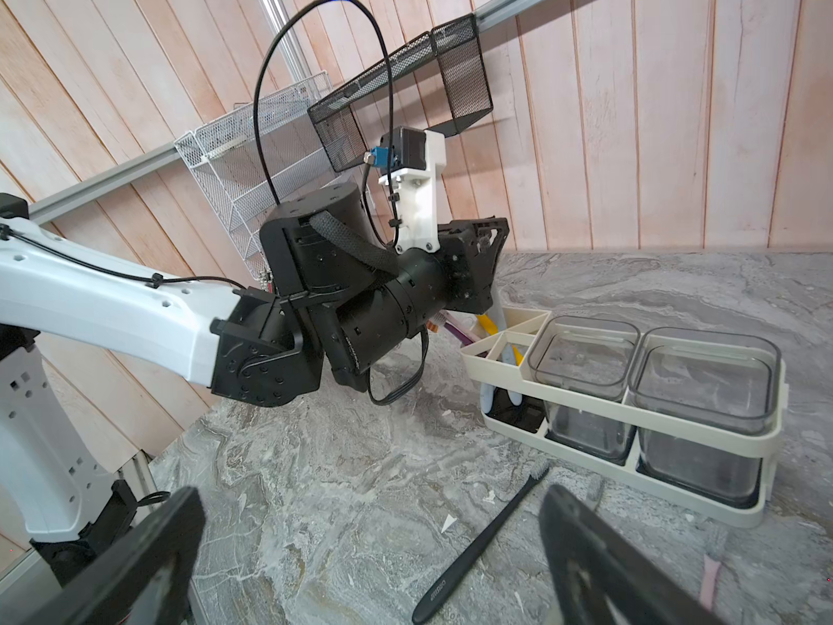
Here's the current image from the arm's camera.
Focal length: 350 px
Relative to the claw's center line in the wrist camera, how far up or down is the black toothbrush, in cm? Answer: 25.7cm down
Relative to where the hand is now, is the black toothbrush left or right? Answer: right
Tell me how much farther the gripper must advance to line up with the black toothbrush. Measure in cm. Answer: 11.9cm
